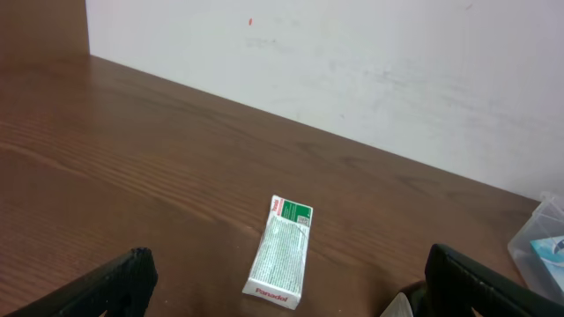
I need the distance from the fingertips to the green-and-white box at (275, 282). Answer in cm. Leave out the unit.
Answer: 17.3
